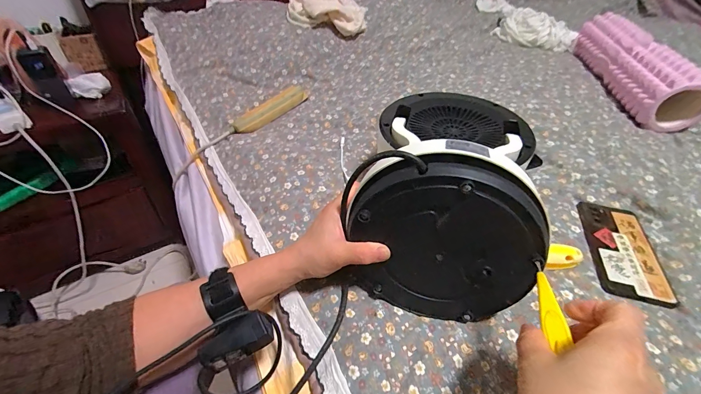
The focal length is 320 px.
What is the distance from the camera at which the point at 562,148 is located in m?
0.612

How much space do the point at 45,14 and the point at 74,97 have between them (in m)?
0.333

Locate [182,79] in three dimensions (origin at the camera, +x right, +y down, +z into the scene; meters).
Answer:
(-0.412, -0.289, 0.785)

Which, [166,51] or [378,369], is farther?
[166,51]

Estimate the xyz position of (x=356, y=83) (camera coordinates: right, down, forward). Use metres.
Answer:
(0.016, -0.288, 0.809)

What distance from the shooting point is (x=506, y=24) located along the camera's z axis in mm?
1032

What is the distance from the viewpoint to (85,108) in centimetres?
81.4

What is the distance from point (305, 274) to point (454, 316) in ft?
0.575

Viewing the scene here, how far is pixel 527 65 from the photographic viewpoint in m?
0.884

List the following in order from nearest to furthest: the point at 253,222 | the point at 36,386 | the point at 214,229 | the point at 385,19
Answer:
the point at 36,386, the point at 253,222, the point at 214,229, the point at 385,19

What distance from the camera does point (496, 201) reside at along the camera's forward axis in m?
0.280

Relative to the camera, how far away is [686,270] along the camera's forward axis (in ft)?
1.309

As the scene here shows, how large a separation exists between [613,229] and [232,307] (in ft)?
1.710

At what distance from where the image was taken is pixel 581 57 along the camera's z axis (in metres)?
0.917

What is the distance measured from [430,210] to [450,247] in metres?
0.048

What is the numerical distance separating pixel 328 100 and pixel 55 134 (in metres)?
0.719

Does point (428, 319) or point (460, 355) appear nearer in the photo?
point (460, 355)

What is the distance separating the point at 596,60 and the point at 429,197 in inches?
35.57

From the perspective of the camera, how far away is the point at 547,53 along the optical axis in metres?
0.949

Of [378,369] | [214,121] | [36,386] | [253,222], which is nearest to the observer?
[36,386]

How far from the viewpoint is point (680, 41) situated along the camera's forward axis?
1023 millimetres

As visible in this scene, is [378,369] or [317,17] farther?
[317,17]

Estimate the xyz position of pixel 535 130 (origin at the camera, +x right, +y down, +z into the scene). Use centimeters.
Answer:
(37.0, -13.3, 64.1)
